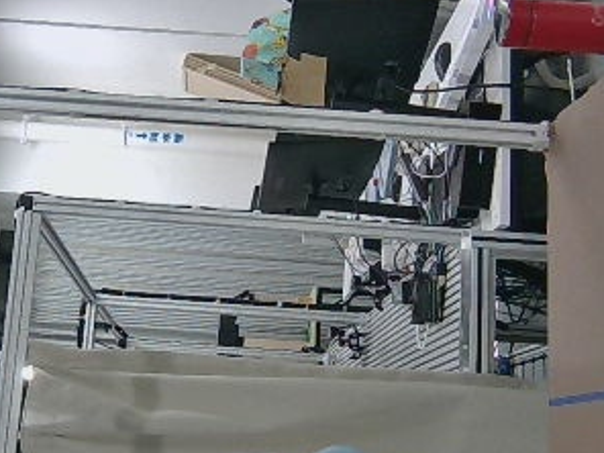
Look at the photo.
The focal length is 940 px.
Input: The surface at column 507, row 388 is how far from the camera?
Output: Approx. 187.7cm
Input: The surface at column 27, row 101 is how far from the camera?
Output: Approx. 134.9cm
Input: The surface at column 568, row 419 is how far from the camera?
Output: Approx. 125.7cm
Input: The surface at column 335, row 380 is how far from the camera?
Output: Approx. 186.5cm
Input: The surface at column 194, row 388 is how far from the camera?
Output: Approx. 185.4cm
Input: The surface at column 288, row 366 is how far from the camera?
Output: Approx. 188.0cm
